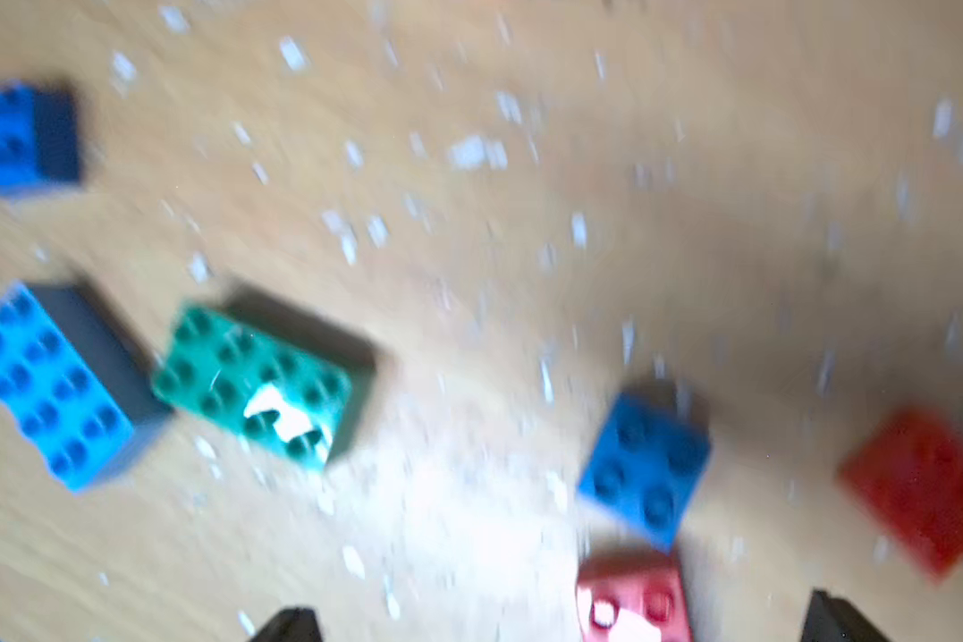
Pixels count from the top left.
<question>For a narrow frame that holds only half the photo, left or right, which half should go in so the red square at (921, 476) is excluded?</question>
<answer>left</answer>
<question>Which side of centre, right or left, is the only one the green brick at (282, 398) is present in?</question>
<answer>left</answer>
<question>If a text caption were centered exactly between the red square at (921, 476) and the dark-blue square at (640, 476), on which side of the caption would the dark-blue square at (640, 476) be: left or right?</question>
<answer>left</answer>
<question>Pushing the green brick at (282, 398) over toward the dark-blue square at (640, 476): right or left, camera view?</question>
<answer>right</answer>
